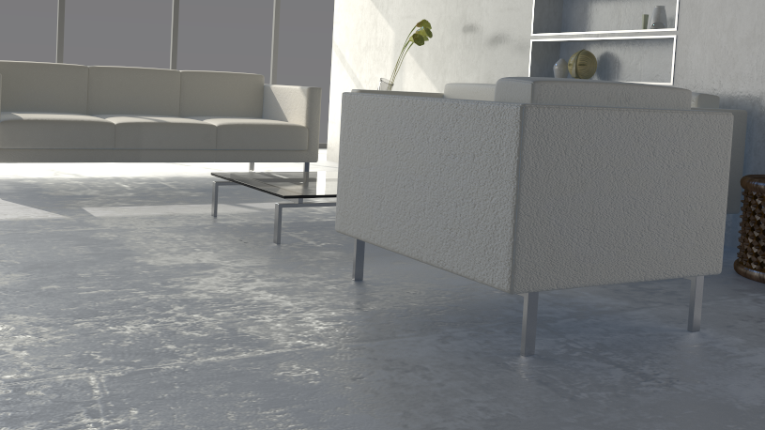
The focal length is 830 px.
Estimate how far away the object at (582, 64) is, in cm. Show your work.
Edge pixels: (582, 49), (582, 79)
True size ≈ 16.1 cm
Size in pixels = 79 − 49 = 30 px
Distance from the camera = focal length × true size / size in pixels = 830 × 16.1 / 30 = 445.4 cm
